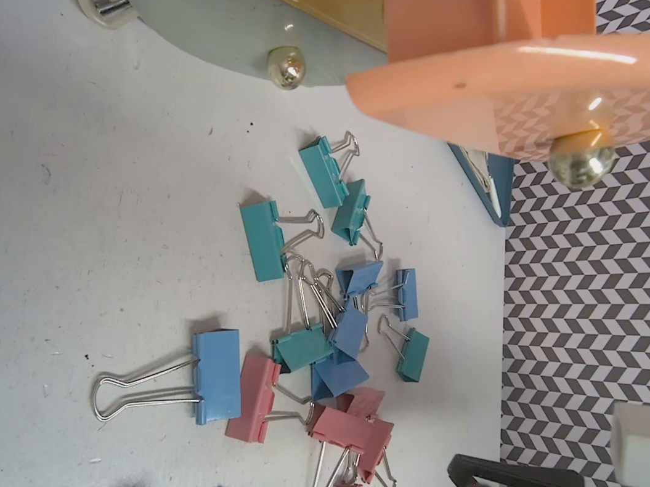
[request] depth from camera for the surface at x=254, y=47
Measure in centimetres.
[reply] Roughly 23.5cm.
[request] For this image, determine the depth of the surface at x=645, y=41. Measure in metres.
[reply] Roughly 0.089m.
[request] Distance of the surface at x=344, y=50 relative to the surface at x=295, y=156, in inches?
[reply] Roughly 4.0in.
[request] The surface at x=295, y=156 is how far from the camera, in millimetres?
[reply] Roughly 341mm.
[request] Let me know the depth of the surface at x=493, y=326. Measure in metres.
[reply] Roughly 0.710m.
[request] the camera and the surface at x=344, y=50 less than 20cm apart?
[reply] No.
